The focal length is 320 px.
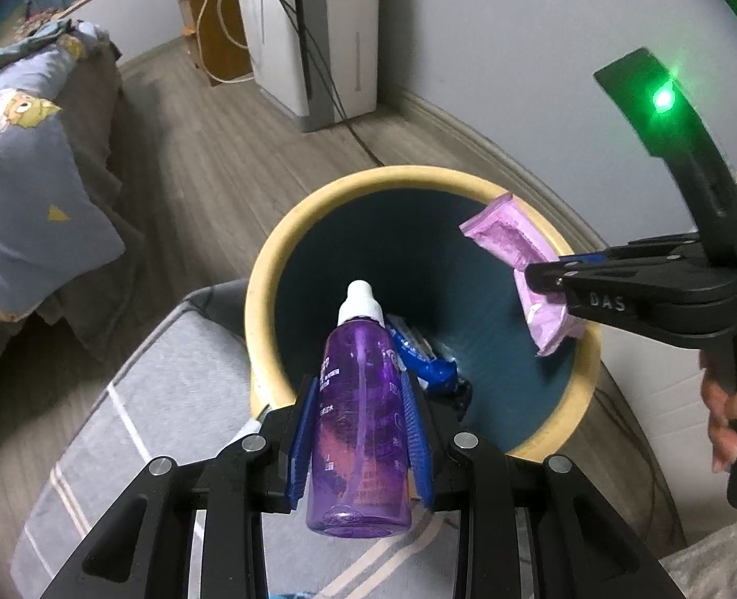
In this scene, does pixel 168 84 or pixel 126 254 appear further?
pixel 168 84

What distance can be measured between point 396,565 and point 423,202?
0.960 ft

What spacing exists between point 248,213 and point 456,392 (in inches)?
19.77

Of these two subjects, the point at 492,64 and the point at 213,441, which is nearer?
the point at 213,441

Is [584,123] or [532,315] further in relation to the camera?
[584,123]

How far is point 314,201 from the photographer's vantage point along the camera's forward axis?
24.1 cm

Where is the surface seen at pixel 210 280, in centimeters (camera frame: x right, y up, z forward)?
(-28.1, 3.5, 51.6)

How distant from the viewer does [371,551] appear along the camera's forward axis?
15.2 cm

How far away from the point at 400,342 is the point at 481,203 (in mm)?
173

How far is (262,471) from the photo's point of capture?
6.7 cm

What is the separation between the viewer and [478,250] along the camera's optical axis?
1.010 ft

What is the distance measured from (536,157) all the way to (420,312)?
409 millimetres

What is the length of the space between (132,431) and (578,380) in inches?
13.10

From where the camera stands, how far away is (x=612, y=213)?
430 millimetres

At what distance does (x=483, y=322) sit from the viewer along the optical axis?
0.371 m

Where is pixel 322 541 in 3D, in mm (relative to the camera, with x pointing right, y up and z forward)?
(-28, -152, 156)

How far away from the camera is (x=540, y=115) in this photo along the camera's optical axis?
45.3 cm

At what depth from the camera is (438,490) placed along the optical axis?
2.42 inches

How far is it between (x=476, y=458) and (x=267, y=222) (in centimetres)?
58.7

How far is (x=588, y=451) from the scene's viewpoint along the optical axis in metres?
0.375

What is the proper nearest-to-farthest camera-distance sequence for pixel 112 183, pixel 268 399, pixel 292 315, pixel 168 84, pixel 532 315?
pixel 268 399 → pixel 532 315 → pixel 292 315 → pixel 112 183 → pixel 168 84

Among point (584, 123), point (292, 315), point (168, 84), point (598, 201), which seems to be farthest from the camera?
point (168, 84)

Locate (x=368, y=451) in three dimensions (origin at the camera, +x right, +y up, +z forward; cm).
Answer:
(0.0, -4.3, 8.3)
